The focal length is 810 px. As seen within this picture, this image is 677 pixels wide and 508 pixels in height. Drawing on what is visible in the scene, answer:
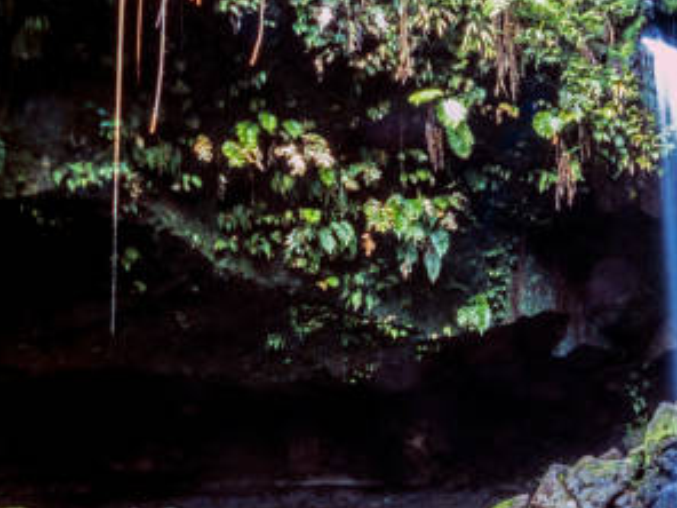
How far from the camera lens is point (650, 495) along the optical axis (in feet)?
28.5

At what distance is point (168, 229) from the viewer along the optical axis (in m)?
9.66

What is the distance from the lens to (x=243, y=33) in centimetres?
921

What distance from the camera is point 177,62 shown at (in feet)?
30.6

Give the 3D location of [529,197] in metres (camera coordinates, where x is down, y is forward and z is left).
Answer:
(-0.75, 10.79, -2.60)

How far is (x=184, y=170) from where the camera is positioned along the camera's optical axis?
31.6 feet

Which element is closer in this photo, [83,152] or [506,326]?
[83,152]

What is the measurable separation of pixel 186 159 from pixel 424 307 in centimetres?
357

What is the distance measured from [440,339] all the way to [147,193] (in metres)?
4.27

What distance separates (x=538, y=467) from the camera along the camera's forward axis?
43.2 feet

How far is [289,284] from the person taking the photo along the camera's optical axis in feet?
33.6

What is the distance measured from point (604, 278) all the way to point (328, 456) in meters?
5.26

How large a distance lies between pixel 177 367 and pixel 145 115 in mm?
3771

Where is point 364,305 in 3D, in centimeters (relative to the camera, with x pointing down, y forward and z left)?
(68, 1051, -36)

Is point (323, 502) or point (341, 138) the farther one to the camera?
point (323, 502)

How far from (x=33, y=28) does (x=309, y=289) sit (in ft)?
13.5

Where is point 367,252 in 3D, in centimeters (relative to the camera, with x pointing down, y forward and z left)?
(0, 986, -37)

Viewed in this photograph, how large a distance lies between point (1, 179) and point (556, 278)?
711cm

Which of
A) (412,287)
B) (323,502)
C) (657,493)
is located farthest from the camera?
(323,502)

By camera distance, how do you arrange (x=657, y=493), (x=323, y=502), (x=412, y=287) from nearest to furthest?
(x=657, y=493) → (x=412, y=287) → (x=323, y=502)

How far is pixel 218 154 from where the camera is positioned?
9611 mm

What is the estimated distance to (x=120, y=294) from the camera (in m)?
10.6

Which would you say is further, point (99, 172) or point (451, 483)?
point (451, 483)
